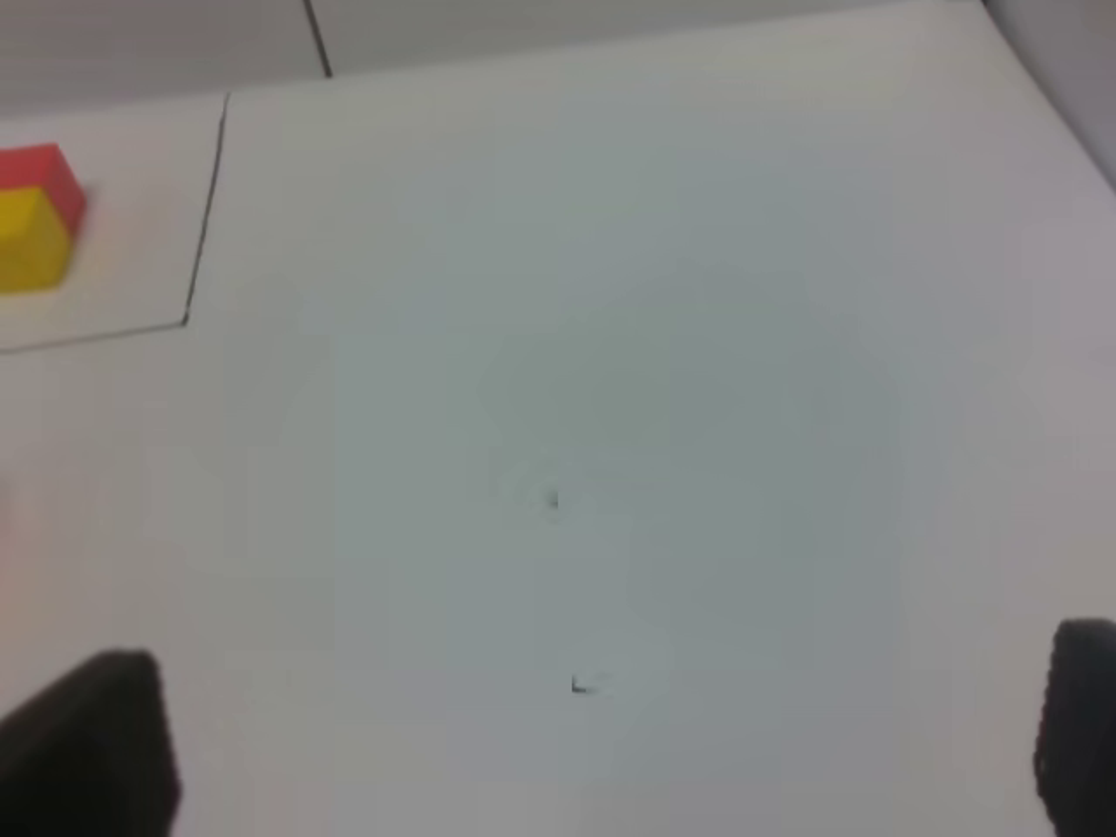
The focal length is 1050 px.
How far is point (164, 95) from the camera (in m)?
0.700
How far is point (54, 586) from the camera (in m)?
0.446
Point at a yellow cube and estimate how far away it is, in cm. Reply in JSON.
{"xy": [32, 234], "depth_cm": 55.2}
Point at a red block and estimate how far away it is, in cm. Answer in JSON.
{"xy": [28, 166], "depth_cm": 57.6}
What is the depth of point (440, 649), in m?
0.403
